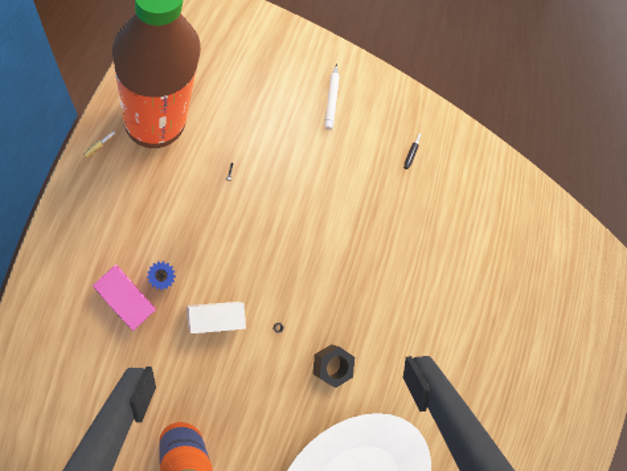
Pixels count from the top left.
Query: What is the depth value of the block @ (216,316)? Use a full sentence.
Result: From the lens, the block @ (216,316) is about 35.8 cm away.
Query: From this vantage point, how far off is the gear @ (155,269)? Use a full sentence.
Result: From the viewpoint of this photo, the gear @ (155,269) is 35.2 cm away.
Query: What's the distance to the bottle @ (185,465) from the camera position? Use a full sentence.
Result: Relative to the camera, the bottle @ (185,465) sits at a depth of 27.7 cm.
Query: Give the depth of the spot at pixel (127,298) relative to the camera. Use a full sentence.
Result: The depth of the spot at pixel (127,298) is 33.5 cm.
